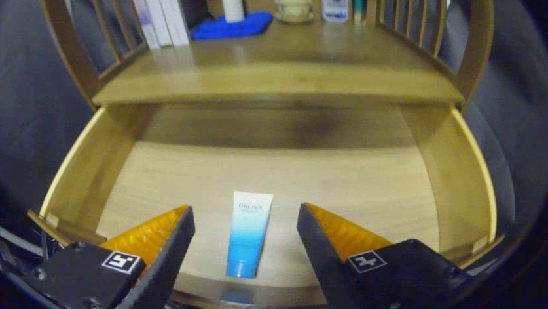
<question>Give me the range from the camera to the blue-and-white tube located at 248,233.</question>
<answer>I'd say 0.218 meters.</answer>
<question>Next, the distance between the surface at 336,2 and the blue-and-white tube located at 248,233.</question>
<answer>It's about 0.507 meters.</answer>
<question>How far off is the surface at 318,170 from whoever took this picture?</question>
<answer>Looks like 0.281 meters.</answer>
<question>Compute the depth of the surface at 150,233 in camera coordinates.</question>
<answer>It's roughly 0.097 meters from the lens.</answer>
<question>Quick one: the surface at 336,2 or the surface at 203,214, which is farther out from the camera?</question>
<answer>The surface at 336,2 lies farther out.</answer>
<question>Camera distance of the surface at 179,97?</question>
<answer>Estimated at 0.207 meters.</answer>
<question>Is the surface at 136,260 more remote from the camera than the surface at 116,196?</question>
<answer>no</answer>
